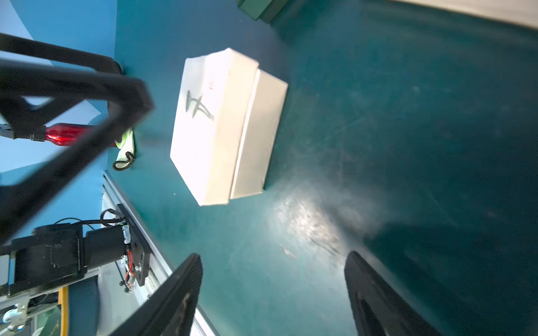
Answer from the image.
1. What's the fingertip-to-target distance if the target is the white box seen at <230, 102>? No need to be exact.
Distance from the fingertips to the white box seen at <230, 102>: 90 mm.
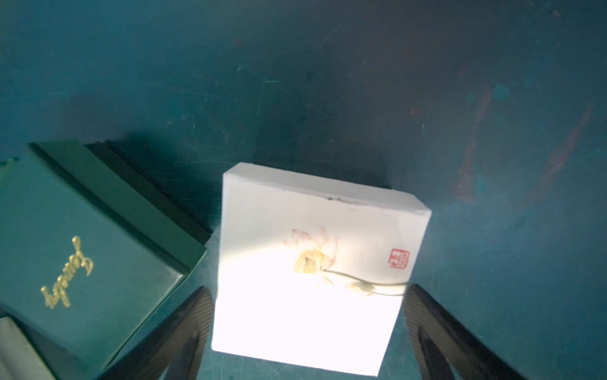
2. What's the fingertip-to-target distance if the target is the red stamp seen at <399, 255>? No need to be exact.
Distance from the fingertips to the red stamp seen at <399, 255>: 47 mm.
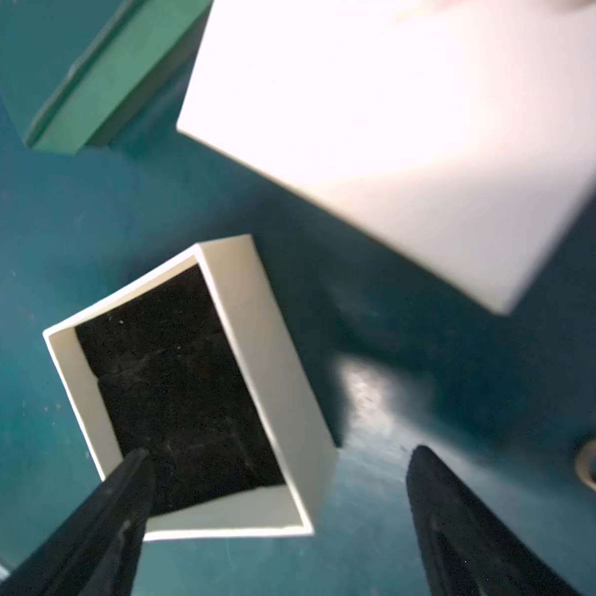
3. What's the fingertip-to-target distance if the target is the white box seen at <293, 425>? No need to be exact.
Distance from the fingertips to the white box seen at <293, 425>: 16 mm.
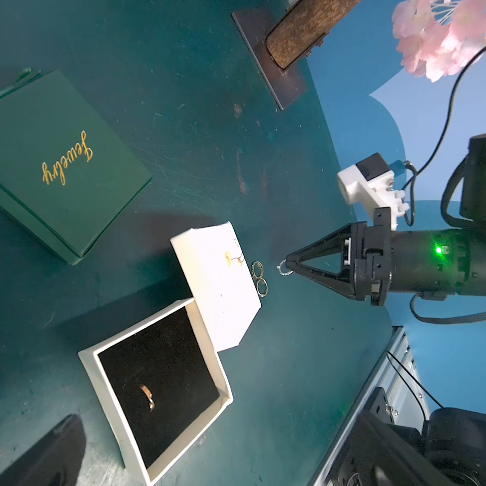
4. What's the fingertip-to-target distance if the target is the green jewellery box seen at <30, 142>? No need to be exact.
Distance from the fingertips to the green jewellery box seen at <30, 142>: 164 mm.
